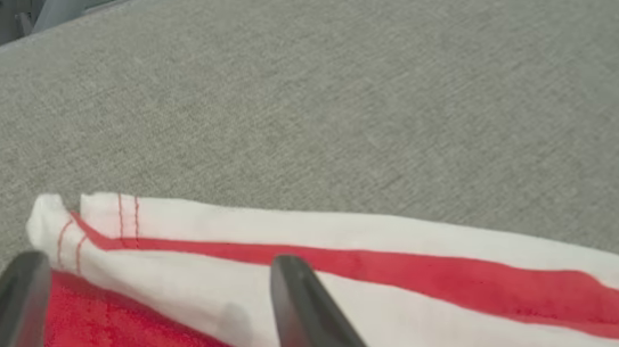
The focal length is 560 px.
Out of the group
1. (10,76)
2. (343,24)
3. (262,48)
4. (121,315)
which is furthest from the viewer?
(343,24)

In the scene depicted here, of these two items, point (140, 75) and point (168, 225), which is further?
point (140, 75)

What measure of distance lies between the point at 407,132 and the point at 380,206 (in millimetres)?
40

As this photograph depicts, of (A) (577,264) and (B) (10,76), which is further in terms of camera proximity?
(A) (577,264)

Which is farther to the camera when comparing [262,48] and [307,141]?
[262,48]

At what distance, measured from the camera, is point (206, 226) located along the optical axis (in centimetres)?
17.4

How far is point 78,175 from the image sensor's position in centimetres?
17.4

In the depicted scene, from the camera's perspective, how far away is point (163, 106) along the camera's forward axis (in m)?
0.205

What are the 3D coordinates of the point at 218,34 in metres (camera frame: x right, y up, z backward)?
(-0.038, 0.058, -0.237)

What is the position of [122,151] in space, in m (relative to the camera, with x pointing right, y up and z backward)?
(-0.063, 0.009, -0.185)

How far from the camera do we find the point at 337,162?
0.703 ft

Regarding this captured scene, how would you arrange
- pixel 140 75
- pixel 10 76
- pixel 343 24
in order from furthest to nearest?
1. pixel 343 24
2. pixel 140 75
3. pixel 10 76

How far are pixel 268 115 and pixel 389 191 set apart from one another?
5.2 centimetres

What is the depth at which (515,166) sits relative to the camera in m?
0.244

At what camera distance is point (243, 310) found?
15.4 cm

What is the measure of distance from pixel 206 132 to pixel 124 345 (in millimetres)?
85

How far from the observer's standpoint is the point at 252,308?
0.154 metres

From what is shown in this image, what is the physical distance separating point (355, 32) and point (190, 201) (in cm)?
12.1

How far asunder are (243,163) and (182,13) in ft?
0.269

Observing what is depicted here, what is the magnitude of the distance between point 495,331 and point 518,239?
0.042 meters

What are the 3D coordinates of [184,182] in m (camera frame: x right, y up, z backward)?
(-0.041, -0.002, -0.186)

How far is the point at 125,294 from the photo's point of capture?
0.509ft

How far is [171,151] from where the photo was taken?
7.57 inches
